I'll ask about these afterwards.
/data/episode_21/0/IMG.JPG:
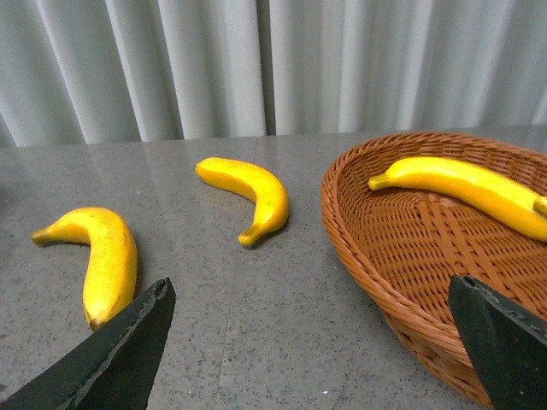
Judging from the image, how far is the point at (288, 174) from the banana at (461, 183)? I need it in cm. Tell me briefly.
I'd say 22.3 cm.

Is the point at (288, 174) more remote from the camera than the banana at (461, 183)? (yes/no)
yes

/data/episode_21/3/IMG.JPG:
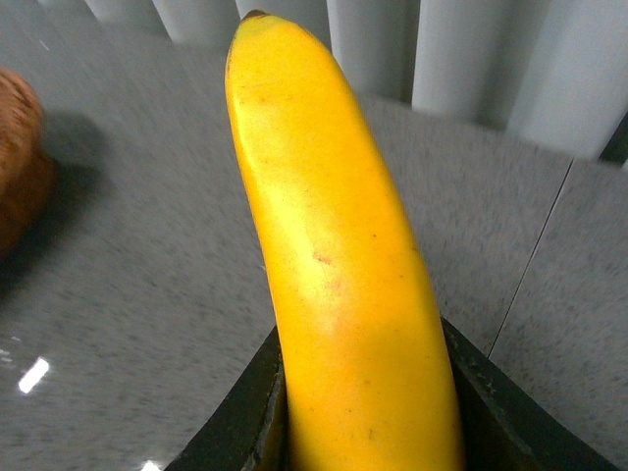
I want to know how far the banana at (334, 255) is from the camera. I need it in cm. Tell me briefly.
Depth: 7.4 cm.

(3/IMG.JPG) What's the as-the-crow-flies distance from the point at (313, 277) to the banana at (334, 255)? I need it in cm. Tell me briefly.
Around 0.6 cm, point to point.

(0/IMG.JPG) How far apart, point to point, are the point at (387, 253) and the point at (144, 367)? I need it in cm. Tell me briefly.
approx 27.3 cm

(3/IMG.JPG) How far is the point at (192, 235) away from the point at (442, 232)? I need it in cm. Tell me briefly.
About 19.0 cm.

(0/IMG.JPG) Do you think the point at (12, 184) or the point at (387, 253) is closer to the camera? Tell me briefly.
It's the point at (387, 253).

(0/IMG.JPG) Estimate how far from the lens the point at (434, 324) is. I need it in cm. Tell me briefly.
About 18.2 cm.

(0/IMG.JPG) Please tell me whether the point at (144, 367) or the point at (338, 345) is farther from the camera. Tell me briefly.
the point at (338, 345)

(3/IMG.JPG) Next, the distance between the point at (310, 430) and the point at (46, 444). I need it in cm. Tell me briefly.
roughly 25.2 cm

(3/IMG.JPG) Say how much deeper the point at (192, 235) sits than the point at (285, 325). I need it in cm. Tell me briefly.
My estimate is 23.4 cm.

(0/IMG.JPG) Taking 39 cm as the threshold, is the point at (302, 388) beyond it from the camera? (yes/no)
no

